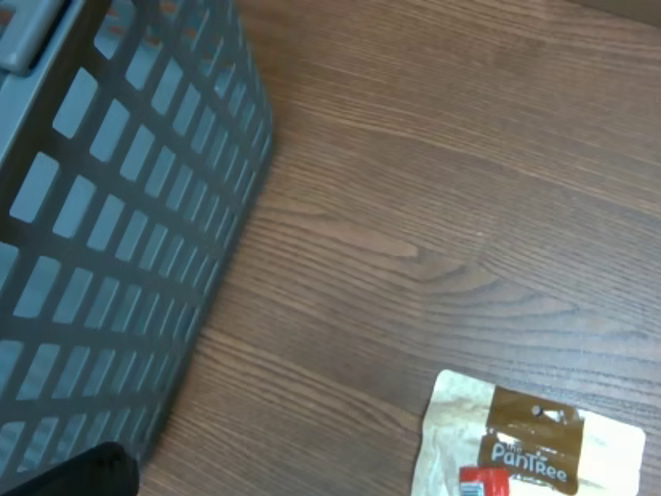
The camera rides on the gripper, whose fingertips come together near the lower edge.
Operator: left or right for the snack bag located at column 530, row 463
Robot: right
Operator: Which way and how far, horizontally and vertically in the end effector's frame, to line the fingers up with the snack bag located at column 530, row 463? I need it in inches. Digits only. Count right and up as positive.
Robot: (3.5, -7.7)
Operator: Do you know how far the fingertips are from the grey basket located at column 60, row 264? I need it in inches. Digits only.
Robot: 7.6
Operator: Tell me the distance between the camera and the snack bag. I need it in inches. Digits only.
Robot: 14.2
